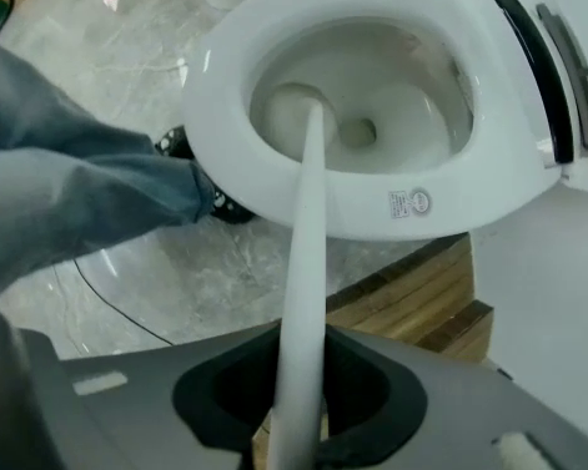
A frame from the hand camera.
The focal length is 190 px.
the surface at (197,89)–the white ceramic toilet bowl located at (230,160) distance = 75 millimetres.
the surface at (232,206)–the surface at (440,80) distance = 566 millimetres.
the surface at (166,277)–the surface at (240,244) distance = 296 millimetres.
